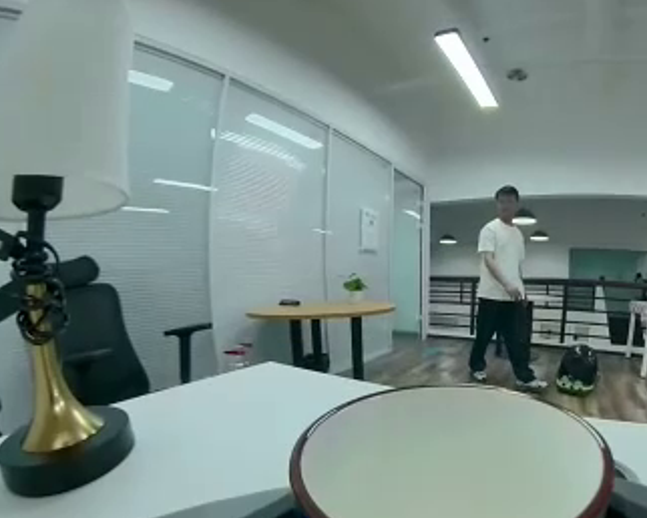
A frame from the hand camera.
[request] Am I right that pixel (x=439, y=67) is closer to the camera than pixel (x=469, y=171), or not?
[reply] yes
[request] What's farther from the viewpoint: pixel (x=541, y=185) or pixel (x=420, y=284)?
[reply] pixel (x=420, y=284)
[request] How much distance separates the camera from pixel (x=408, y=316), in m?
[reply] about 4.09 metres
